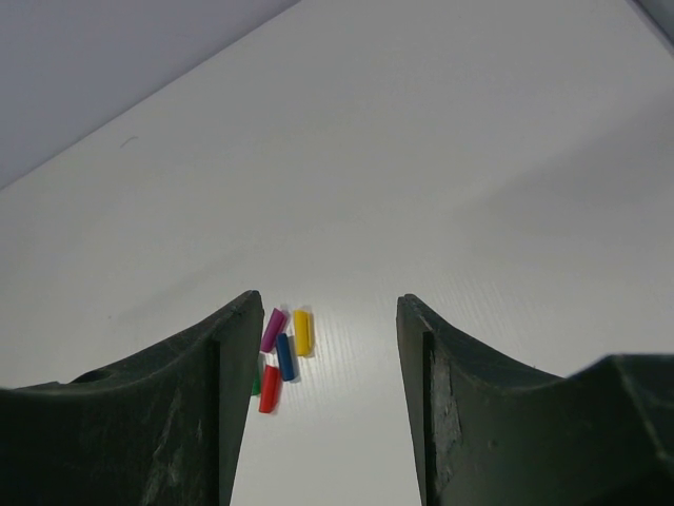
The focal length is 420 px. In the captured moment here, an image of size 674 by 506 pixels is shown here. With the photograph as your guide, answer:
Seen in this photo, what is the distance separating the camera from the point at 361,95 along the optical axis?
0.45 meters

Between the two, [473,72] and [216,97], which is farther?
[216,97]

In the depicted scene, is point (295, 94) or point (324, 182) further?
point (295, 94)

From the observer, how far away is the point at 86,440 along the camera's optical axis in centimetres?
5.3

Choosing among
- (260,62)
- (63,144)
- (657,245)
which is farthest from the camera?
(63,144)

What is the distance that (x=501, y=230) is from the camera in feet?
1.10

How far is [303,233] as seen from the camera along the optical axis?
1.379ft

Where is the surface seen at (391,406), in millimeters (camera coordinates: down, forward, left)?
(124, 329, -37)

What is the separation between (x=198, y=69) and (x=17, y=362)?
47.3 centimetres

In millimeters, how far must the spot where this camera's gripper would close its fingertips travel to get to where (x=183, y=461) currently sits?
79

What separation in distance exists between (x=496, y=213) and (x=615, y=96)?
0.439 feet

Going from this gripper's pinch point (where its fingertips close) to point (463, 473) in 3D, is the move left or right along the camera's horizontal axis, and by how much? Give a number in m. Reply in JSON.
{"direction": "right", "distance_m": 0.024}

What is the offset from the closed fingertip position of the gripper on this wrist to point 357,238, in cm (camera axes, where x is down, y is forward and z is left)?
(-2.7, 24.2, -1.5)

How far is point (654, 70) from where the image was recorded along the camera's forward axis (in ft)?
1.07

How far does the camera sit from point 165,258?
0.49m

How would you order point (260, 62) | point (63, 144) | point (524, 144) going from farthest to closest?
point (63, 144), point (260, 62), point (524, 144)

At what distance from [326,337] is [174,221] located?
26.4cm

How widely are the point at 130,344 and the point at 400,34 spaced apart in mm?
463

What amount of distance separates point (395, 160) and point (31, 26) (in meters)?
0.49

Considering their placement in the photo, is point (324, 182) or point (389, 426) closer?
point (389, 426)

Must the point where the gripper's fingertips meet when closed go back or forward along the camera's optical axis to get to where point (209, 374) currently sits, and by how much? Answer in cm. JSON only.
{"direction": "back", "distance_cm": 5.5}

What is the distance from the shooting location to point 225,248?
458mm

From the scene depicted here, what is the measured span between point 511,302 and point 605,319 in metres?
0.06

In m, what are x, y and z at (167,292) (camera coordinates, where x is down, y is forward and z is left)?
(0.049, 0.474, 0.203)

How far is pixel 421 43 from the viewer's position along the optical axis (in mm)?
436

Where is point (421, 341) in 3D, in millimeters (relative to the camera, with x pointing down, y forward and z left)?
(22, 102, -19)

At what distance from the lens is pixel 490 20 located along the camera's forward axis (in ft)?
1.34
